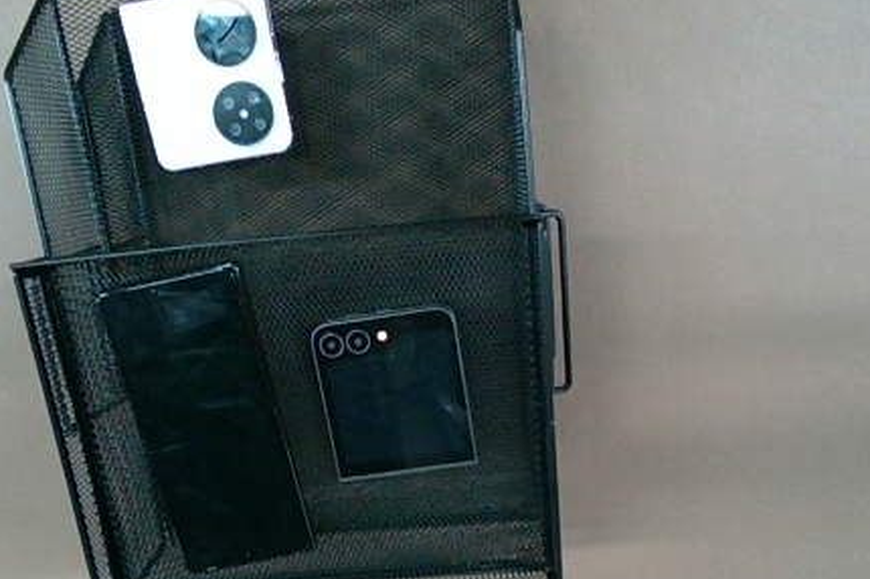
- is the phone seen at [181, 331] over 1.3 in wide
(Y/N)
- Y
